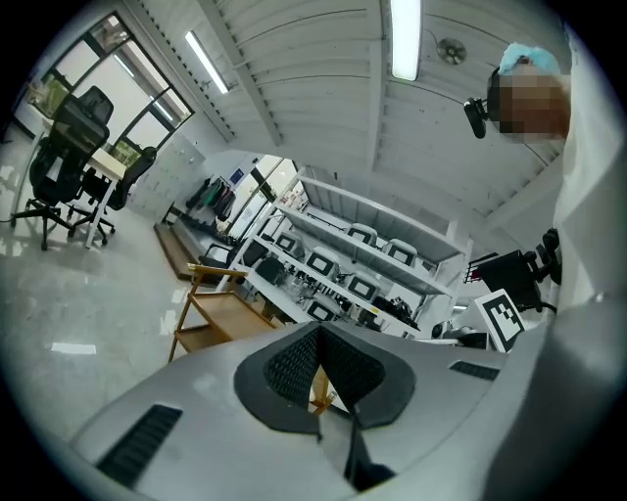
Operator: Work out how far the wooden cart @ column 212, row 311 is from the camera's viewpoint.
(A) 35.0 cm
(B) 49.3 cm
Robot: B
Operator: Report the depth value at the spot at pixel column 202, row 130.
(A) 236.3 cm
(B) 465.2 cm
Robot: A
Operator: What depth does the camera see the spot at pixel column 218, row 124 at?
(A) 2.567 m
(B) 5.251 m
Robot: A
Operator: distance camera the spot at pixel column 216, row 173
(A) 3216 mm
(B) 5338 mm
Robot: A
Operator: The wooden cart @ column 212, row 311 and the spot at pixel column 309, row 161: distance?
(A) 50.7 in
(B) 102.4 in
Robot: B
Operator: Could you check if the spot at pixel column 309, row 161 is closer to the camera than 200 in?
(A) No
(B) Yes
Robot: B
